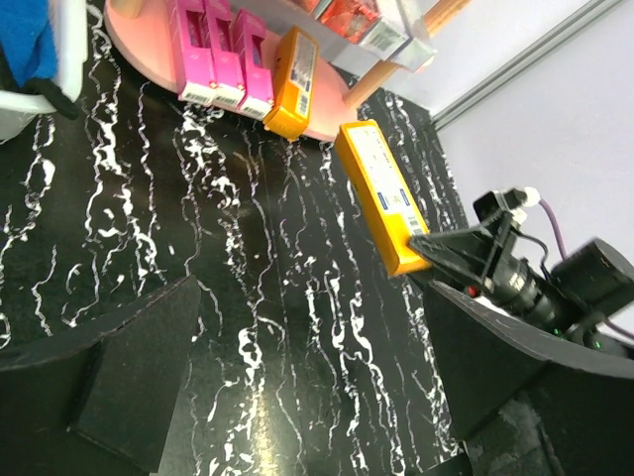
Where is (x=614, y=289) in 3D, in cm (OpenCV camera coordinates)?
(28.7, 4.6, 37.0)

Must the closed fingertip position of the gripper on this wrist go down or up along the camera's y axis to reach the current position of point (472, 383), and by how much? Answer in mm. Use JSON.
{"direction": "down", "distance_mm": 20}

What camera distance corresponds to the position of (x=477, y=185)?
2.899 ft

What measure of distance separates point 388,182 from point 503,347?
0.352 m

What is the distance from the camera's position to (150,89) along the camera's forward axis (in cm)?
46.8

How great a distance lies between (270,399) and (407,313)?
0.898 ft

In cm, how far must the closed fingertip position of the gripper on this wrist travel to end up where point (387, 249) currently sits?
26.4

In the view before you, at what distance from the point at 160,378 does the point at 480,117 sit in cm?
94.6

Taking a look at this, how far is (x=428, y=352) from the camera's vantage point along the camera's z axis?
0.594 m

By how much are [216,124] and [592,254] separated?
45.8 centimetres

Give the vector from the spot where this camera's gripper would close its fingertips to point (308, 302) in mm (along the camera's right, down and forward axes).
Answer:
(-11, 58, 341)

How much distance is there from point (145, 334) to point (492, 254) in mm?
367

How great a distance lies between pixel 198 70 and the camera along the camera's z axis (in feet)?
1.455

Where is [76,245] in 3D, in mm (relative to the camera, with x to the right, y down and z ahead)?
(-222, 3, 352)

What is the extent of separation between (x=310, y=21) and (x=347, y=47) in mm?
98

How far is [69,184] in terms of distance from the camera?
36.9cm

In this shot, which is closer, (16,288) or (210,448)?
(16,288)

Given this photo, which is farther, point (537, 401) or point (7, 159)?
point (7, 159)

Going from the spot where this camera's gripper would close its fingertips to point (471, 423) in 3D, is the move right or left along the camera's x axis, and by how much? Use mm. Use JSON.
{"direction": "right", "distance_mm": 44}

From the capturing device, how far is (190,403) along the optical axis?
14.19 inches

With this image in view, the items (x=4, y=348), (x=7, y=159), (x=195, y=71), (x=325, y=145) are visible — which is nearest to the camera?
(x=4, y=348)

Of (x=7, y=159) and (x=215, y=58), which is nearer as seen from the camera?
(x=7, y=159)

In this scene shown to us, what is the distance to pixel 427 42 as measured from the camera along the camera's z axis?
447 millimetres

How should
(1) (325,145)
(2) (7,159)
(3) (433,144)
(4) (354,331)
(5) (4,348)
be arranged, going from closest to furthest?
(5) (4,348) → (2) (7,159) → (4) (354,331) → (1) (325,145) → (3) (433,144)

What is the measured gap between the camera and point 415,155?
2.669 ft

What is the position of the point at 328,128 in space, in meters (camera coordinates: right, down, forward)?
(0.016, -0.179, 0.610)

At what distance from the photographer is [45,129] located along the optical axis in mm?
374
